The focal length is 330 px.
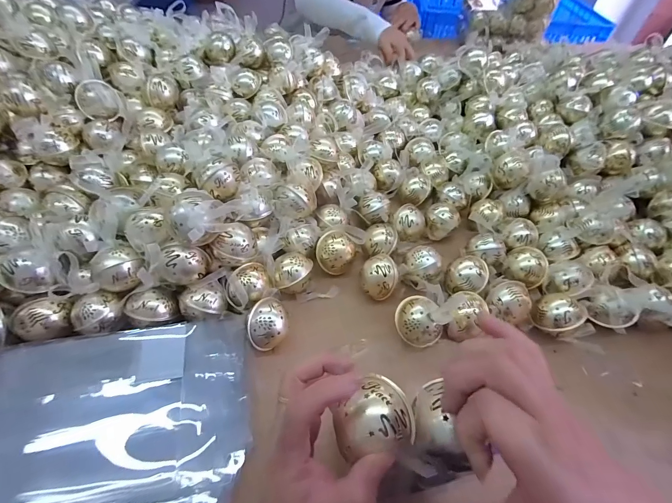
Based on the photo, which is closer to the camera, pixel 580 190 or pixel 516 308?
pixel 516 308

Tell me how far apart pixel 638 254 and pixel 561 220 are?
4.13 inches

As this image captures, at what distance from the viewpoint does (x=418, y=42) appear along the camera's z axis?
1.002m

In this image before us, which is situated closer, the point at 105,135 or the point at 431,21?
the point at 105,135

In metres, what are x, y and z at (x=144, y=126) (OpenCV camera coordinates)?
(-0.316, -0.206, 0.548)

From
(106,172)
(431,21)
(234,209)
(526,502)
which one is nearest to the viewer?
(526,502)

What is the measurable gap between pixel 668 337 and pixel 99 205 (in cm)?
74.4

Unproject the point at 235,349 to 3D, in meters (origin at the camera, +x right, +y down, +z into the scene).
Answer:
(-0.117, 0.114, 0.387)

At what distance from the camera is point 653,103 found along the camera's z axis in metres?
0.563

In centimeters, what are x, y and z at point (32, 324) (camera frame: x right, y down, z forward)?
(-33.1, 7.9, 36.2)

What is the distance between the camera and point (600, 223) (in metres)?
0.471

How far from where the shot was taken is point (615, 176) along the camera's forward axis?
1.903 ft

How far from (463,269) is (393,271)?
96mm

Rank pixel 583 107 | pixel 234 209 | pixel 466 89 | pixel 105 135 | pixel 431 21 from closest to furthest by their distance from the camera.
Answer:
1. pixel 234 209
2. pixel 105 135
3. pixel 583 107
4. pixel 466 89
5. pixel 431 21

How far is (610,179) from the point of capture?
58.3 centimetres

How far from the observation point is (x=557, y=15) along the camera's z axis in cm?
142.4

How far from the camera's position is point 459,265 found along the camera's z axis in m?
0.449

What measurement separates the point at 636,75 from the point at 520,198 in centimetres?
36.0

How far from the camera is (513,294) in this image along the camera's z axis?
41.2cm

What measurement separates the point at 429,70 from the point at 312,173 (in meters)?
0.463

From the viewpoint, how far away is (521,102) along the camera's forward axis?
632mm

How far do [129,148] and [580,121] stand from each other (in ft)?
2.595

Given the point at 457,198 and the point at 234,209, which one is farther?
the point at 457,198
